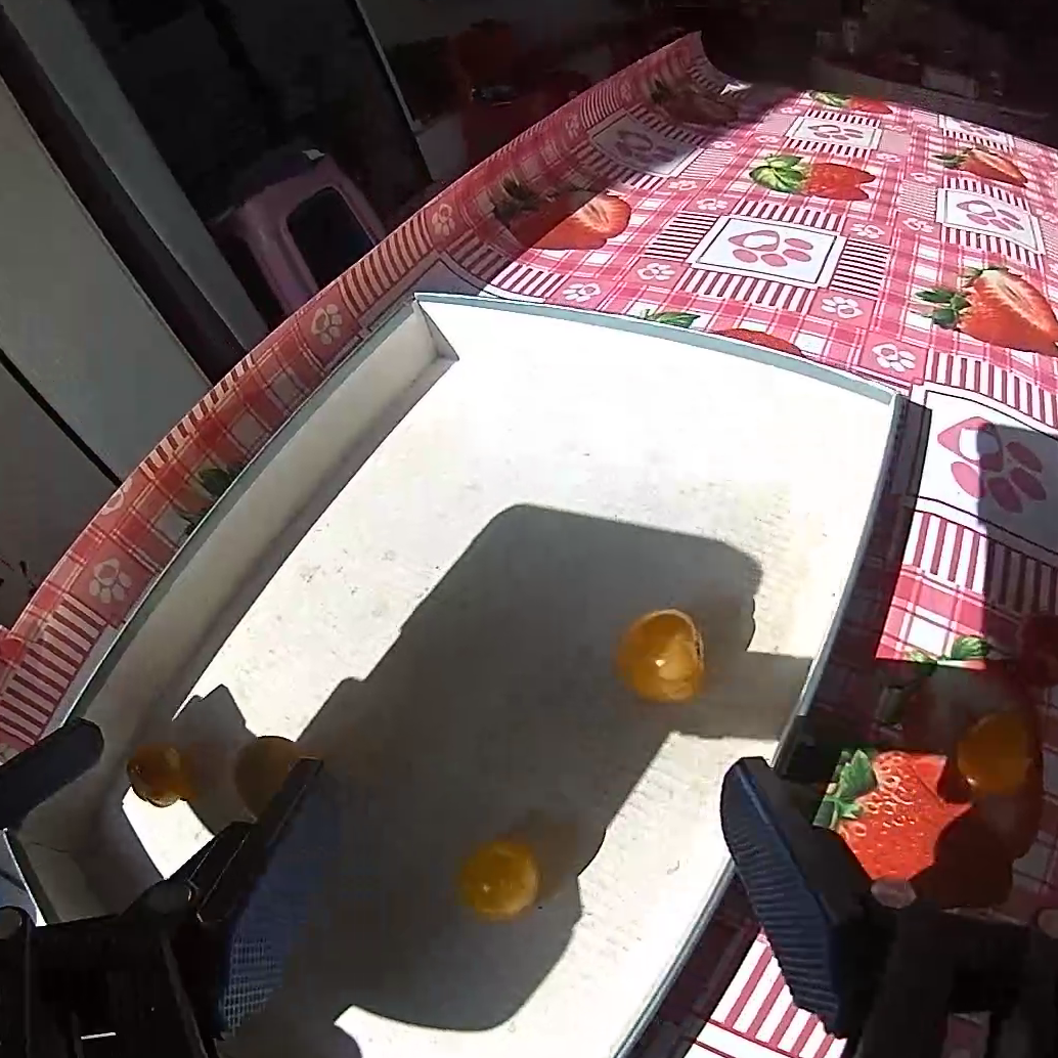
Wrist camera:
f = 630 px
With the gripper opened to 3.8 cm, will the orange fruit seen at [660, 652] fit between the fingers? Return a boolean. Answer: True
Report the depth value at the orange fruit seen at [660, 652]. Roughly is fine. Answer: Looks like 16 cm.
